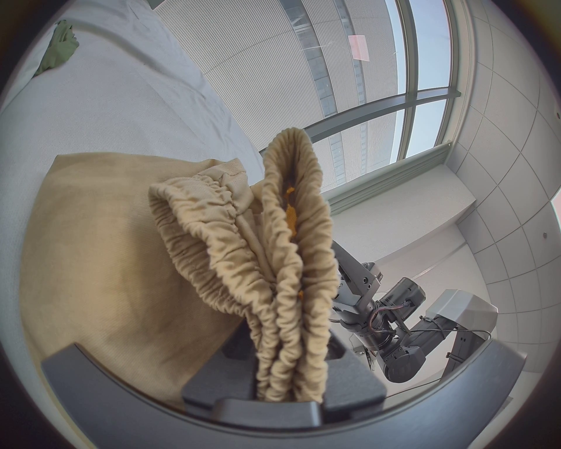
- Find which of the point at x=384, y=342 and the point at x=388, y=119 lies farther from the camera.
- the point at x=388, y=119
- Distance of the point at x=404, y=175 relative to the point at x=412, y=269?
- approximately 4.9 feet
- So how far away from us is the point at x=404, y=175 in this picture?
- approximately 5.4 feet
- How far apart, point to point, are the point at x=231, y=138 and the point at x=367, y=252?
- approximately 6.0 feet
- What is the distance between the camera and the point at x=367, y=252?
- approximately 5.5 feet
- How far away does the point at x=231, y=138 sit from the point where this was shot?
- approximately 1.8 feet
